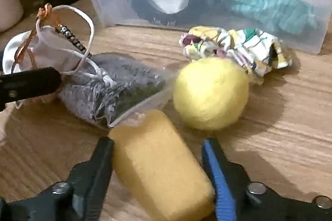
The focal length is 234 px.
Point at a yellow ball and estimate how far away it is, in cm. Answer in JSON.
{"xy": [210, 94], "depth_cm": 12.6}
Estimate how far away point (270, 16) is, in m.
0.177
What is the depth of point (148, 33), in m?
0.251
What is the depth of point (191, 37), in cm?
18.3
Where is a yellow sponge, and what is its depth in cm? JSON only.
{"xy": [163, 169], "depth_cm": 10.1}
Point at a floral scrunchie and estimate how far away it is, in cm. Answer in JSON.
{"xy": [239, 52], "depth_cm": 16.1}
